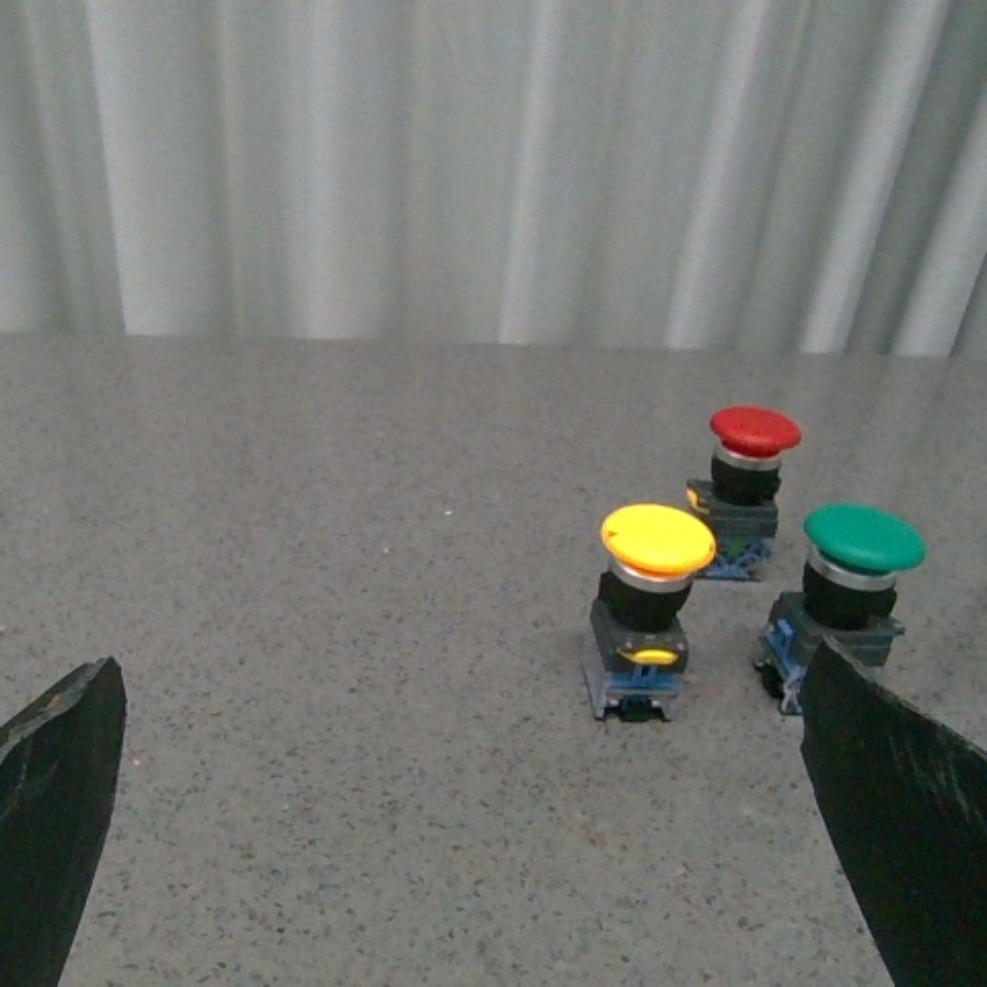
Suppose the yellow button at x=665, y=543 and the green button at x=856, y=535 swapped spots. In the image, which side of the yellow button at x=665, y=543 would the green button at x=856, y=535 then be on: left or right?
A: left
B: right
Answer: A: left
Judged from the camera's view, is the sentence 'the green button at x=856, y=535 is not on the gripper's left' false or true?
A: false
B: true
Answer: B: true
